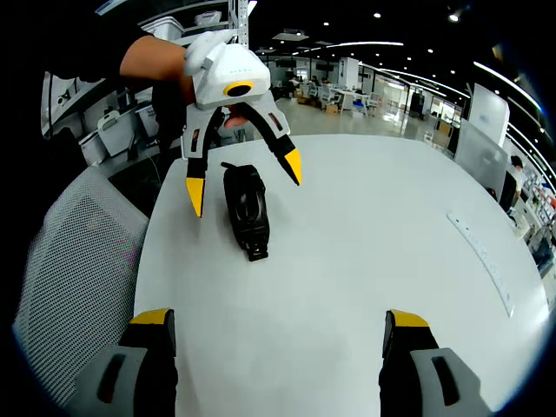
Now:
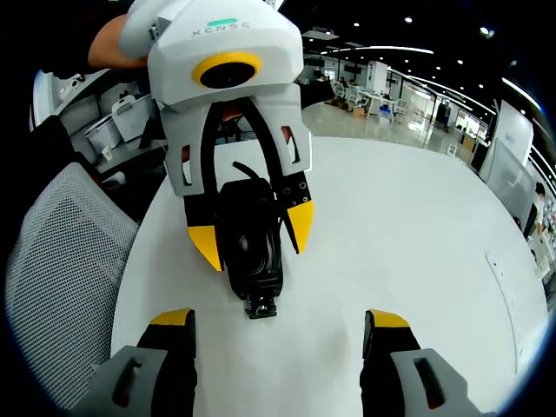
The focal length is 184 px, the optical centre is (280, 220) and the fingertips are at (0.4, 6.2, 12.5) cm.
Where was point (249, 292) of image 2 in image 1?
[247, 239]
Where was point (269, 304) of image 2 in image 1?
[262, 246]
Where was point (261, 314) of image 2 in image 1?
[257, 255]
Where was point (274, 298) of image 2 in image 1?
[265, 244]
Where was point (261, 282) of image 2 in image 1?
[255, 229]
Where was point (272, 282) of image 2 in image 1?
[262, 229]
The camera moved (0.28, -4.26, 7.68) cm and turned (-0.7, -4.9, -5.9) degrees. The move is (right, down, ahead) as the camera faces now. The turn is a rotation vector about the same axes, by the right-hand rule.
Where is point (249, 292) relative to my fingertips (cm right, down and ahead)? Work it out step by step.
In image 1: (247, 239)
Lens distortion: too large to triangulate
Depth ≈ 14.2 cm
Right of the camera ≈ -2.5 cm
Down from the camera ≈ 5.9 cm
Offset = (right, down, depth) - fingertips = (-2.5, 5.9, 14.2) - (0.4, 6.2, 12.5) = (-2.9, -0.3, 1.7) cm
Would closing now pinch that exact spot? no
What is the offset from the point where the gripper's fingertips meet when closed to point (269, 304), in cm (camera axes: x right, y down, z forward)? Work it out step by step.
In image 1: (262, 246)
Lens distortion: too large to triangulate
Depth ≈ 14.1 cm
Right of the camera ≈ -0.9 cm
Down from the camera ≈ 6.9 cm
Offset = (right, down, depth) - fingertips = (-0.9, 6.9, 14.1) - (0.4, 6.2, 12.5) = (-1.3, 0.7, 1.6) cm
Would closing now pinch that exact spot? no
